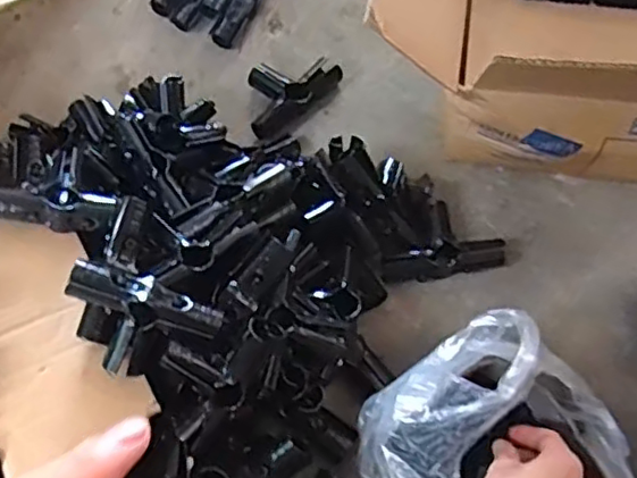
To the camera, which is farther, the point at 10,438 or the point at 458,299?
the point at 458,299

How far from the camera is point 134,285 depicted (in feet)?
1.859

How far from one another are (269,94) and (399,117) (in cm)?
16.4

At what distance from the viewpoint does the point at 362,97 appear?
879mm

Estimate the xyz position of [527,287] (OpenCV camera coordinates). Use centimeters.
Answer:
(22.6, 5.4, 76.7)

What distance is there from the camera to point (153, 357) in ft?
1.901

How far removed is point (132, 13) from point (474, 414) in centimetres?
70.7

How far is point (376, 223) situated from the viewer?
0.757 m

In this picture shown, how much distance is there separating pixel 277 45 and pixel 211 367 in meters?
0.522

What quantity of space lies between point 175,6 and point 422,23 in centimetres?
37.8

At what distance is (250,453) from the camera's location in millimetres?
622

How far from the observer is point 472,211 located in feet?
2.701

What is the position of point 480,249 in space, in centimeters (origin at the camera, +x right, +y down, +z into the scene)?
(17.5, 1.2, 76.2)

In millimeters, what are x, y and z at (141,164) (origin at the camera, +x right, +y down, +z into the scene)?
(-185, -78, 704)

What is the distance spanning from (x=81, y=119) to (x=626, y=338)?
0.656 metres

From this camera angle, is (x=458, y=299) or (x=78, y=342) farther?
(x=458, y=299)

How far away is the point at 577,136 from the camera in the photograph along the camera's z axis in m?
0.755

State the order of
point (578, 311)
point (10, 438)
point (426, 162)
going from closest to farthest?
point (10, 438) < point (578, 311) < point (426, 162)

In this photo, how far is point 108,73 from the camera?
909 millimetres

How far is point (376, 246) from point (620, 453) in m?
0.308

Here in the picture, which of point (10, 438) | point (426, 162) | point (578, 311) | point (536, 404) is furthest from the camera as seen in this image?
point (426, 162)

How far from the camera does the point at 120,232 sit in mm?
598

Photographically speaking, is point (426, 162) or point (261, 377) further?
point (426, 162)
